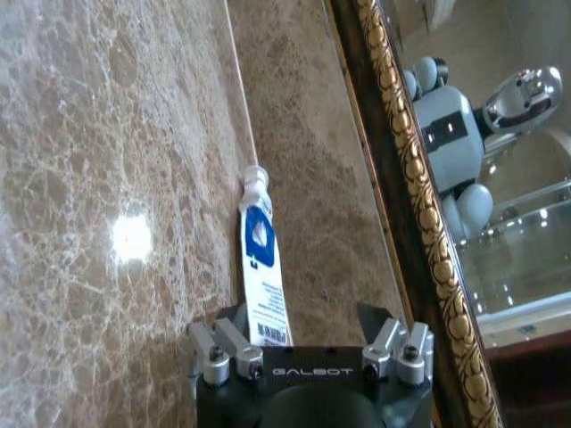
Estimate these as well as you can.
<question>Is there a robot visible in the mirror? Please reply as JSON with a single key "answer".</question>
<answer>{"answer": "yes"}</answer>
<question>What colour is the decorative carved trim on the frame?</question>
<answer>Gold</answer>
<question>Can you tell how far pixel <402, 277> is from the camera? (in mm) Digits only.</question>
<answer>296</answer>
<question>Please report the distance between the lens and the tube at <265, 273>. (in mm) Digits only.</question>
<answer>261</answer>
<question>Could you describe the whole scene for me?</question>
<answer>A black gripper with silver-grey fingers reaches toward a white and blue tube on a shiny brown marble surface with pale veins. To the right is a mirror in an ornate dark and gold frame, reflecting a white and grey robot and part of the room.</answer>
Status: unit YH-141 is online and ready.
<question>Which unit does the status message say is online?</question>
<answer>YH-141</answer>
<question>Depth estimate for pixel <211, 151>, please. (in mm) Digits only.</question>
<answer>265</answer>
<question>depth from camera for pixel <230, 227>
(in mm) Digits only.</question>
<answer>266</answer>
